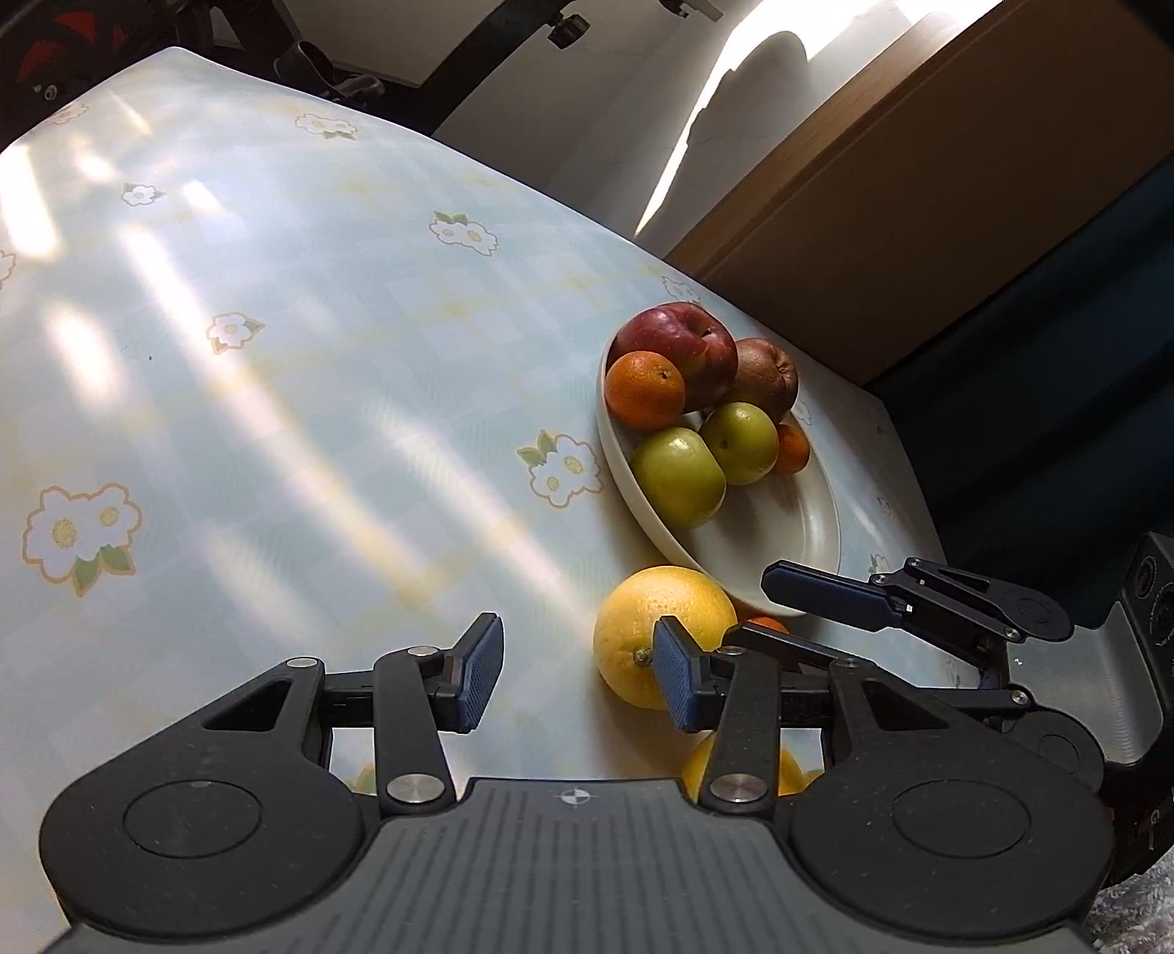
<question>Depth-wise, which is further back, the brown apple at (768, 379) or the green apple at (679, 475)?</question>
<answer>The brown apple is more distant.</answer>
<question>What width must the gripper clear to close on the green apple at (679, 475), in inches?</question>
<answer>I'd say 1.4 in.</answer>
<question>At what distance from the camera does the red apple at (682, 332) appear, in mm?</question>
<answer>It's 264 mm away.</answer>
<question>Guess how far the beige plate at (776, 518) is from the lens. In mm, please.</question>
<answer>I'd estimate 341 mm.</answer>
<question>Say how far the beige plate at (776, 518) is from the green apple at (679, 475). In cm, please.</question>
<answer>Estimated: 13.5 cm.</answer>
